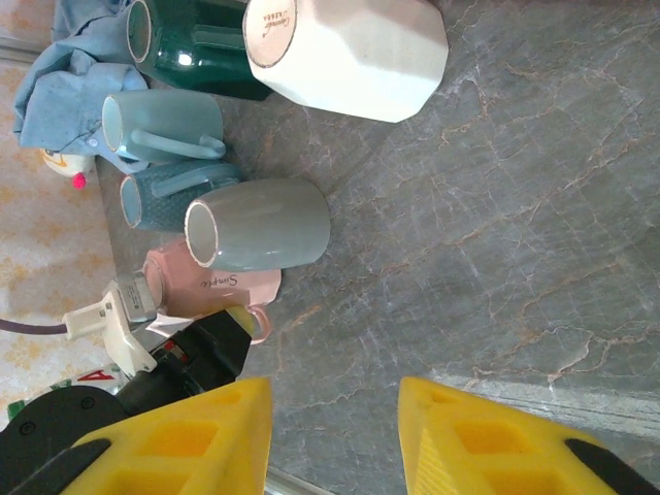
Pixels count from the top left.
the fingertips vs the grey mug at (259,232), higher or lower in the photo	Lower.
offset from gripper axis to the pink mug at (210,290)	Left 4.3 inches / down 4.7 inches.
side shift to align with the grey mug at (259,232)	Left 2.3 inches.
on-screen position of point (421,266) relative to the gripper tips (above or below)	Above.
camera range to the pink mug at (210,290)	14.0 inches.
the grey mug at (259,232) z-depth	12.1 inches.
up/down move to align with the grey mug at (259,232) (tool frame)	Down 2.1 inches.
